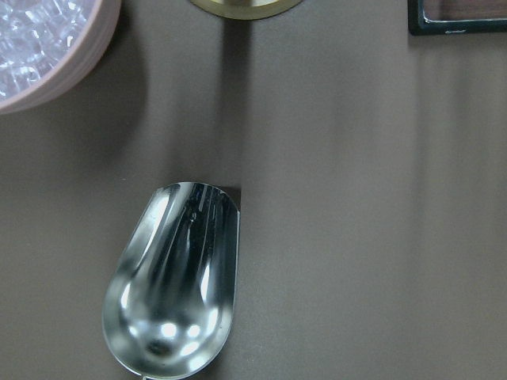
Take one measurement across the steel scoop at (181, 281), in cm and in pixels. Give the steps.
Physical size ≈ 9.4 cm
Edge pixels: (114, 275), (234, 287)
Size in pixels = √((234 − 114)² + (287 − 275)²) = 121 px
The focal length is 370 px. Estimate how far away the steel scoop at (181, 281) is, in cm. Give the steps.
Depth = focal length × physical size ÷ size in pixels = 370 × 9.4 ÷ 121 = 28.7 cm
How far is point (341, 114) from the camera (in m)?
0.305
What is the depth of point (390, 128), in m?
0.306
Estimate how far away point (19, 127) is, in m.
0.306
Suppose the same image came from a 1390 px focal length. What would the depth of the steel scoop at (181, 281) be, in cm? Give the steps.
Depth = focal length × physical size ÷ size in pixels = 1390 × 9.4 ÷ 121 = 108.0 cm
